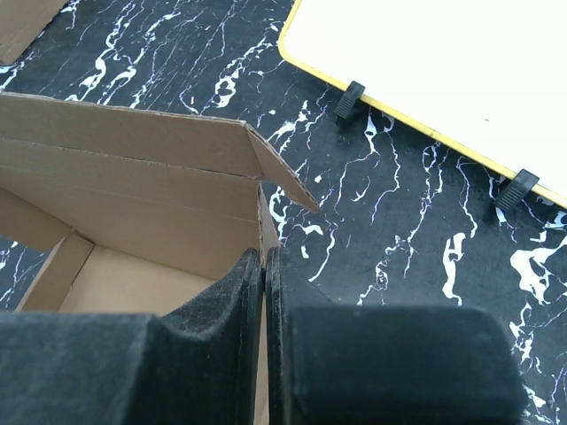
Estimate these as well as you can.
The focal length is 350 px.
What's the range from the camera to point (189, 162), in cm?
14.4
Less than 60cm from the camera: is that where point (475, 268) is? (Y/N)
Y
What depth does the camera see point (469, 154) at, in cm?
26.6
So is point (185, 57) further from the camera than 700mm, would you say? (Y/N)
N
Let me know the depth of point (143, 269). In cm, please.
28.3
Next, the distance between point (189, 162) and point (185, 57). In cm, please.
31.0
